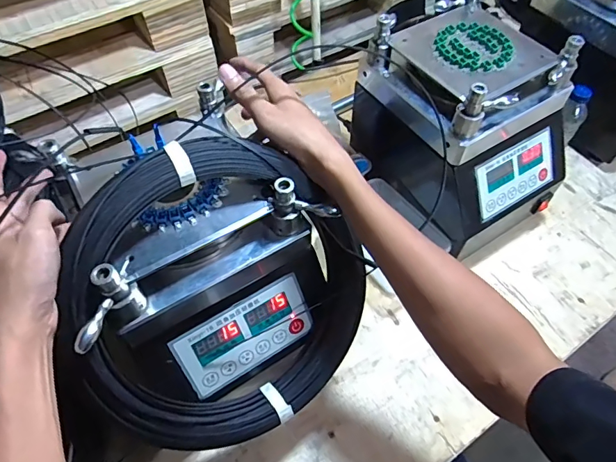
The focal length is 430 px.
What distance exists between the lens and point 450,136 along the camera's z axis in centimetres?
54.6

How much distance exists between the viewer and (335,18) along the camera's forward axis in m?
1.243

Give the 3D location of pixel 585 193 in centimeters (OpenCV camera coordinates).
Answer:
(52.2, -7.1, 80.2)

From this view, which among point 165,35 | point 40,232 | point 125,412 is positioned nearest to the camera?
point 40,232

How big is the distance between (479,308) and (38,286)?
35.8 cm

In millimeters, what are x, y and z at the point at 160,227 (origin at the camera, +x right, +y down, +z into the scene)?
(-142, -4, 417)

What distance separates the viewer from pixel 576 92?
707mm

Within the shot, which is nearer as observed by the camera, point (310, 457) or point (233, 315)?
point (233, 315)

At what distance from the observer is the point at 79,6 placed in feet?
2.505

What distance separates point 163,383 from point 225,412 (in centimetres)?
7.2

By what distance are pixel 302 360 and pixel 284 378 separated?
2.9 centimetres

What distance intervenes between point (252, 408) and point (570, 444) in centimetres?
29.8

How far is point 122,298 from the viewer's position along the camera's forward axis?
38.5cm

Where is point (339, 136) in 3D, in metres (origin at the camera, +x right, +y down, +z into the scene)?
(0.054, -0.162, 0.733)

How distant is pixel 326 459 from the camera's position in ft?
1.812

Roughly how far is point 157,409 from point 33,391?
0.128 meters

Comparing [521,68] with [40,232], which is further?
[521,68]

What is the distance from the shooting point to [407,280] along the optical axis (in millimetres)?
388

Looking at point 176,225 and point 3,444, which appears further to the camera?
point 176,225

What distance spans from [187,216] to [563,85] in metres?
0.530

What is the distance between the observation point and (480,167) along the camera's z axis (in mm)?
588

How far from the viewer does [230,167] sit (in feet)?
1.325

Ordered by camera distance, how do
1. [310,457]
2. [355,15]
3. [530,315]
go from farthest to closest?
[355,15]
[530,315]
[310,457]
